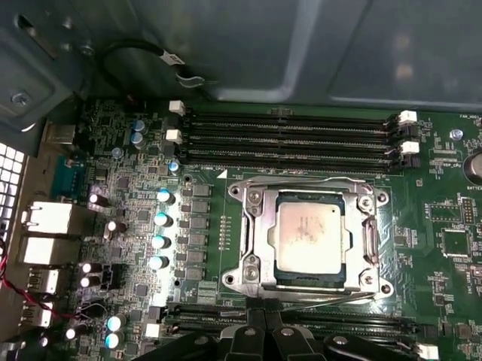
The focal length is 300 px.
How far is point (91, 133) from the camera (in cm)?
20.6
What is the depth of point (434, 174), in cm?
19.4
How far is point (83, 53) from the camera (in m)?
0.16
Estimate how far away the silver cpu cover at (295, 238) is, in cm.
18.3
